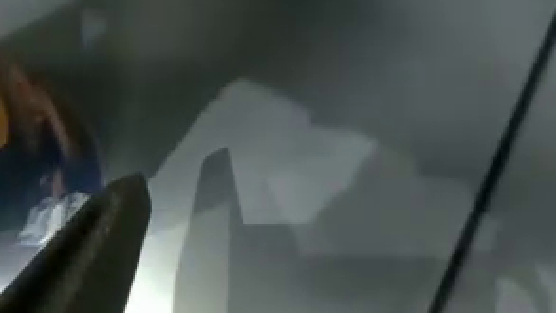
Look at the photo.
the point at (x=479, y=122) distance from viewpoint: 20.4cm.
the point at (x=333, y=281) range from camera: 19.3cm.
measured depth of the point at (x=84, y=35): 20.9cm.
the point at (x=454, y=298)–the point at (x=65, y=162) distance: 12.2cm.
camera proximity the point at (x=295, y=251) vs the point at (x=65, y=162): The point at (x=65, y=162).
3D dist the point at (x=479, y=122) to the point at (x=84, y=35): 13.1cm.
